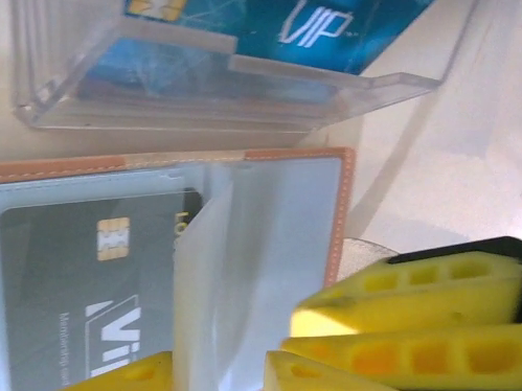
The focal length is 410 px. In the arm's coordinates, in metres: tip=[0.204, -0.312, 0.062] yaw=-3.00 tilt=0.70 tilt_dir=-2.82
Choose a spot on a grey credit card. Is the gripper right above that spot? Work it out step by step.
Grey credit card: pixel (80, 293)
Spot straight below the gripper: (140, 306)
Gap right in the picture ≈ -0.016 m
Gap up in the picture ≈ 0.009 m
Picture right, in the arm's axes = (cos(yaw), sin(yaw)) = (cos(-3.00), sin(-3.00)) = (-0.990, -0.141)
Picture up, in the arm's axes = (-sin(yaw), cos(yaw)) = (0.141, -0.990)
Move = gap right × picture right + gap up × picture up = -0.016 × (-0.990, -0.141) + 0.009 × (0.141, -0.990) = (0.017, -0.007) m
Goal = tip + move = (0.204, -0.312) + (0.017, -0.007) = (0.221, -0.319) m
Length of the move = √(0.017² + (-0.007)²) = 0.018 m
Lined up (within 0.02 m)? 0.018 < 0.02, so yes
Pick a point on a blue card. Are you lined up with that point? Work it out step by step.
Blue card: pixel (320, 16)
Spot straight below the gripper: (140, 306)
Gap right in the picture ≈ 0.041 m
Gap up in the picture ≈ 0.078 m
Picture right, in the arm's axes = (cos(yaw), sin(yaw)) = (cos(-3.00), sin(-3.00)) = (-0.990, -0.141)
Picture up, in the arm's axes = (-sin(yaw), cos(yaw)) = (0.141, -0.990)
Move = gap right × picture right + gap up × picture up = 0.041 × (-0.990, -0.141) + 0.078 × (0.141, -0.990) = (-0.030, -0.083) m
Goal = tip + move = (0.204, -0.312) + (-0.030, -0.083) = (0.174, -0.395) m
Length of the move = √((-0.030)² + (-0.083)²) = 0.088 m
Lined up (within 0.02 m)? 0.088 ≥ 0.02, so no
